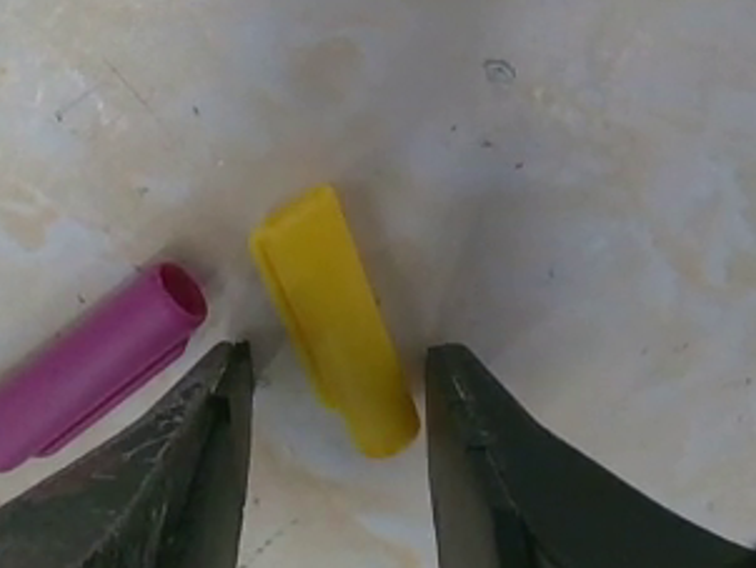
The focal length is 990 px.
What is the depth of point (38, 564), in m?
0.066
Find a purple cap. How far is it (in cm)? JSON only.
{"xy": [133, 334], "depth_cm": 13.8}
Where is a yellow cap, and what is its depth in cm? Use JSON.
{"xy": [306, 256], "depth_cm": 13.5}
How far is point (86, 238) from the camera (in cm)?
14.2
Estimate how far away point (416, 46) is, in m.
0.131
